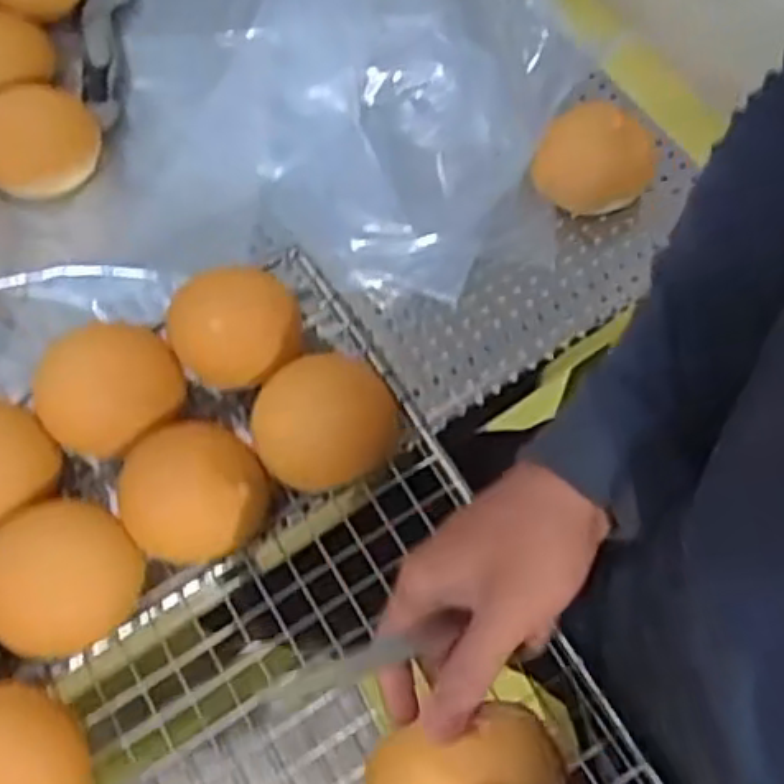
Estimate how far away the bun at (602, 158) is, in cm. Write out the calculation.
Endpoints: (532, 157), (658, 157)
True size ≈ 8.7 cm
Size in pixels = 658 − 532 = 126 px
Focal length ≈ 950 px
Depth = focal length × true size ÷ size in pixels = 950 × 8.7 ÷ 126 = 65.6 cm
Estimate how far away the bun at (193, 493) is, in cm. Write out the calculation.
Endpoints: (116, 492), (271, 492)
True size ≈ 8.8 cm
Size in pixels = 271 − 116 = 155 px
Depth = focal length × true size ÷ size in pixels = 950 × 8.8 ÷ 155 = 53.9 cm
